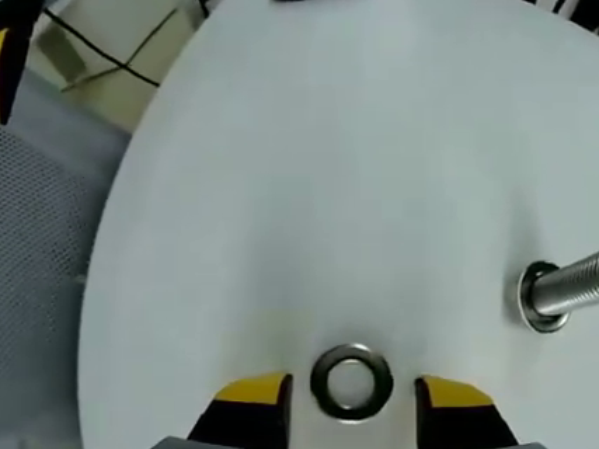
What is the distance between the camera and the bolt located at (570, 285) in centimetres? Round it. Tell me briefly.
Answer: The depth of the bolt located at (570, 285) is 7 cm.
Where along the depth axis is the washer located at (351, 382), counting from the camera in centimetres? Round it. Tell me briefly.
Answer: From the lens, the washer located at (351, 382) is about 11 cm away.
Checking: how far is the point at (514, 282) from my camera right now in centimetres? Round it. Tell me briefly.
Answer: The point at (514, 282) is at a depth of 12 cm.
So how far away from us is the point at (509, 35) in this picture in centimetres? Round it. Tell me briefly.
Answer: The camera sees the point at (509, 35) at a depth of 19 cm.
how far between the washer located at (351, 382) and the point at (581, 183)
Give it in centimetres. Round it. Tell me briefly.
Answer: The washer located at (351, 382) and the point at (581, 183) sit about 19 cm from each other.
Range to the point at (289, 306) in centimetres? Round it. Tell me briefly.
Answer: The estimated depth of the point at (289, 306) from the camera is 13 cm.
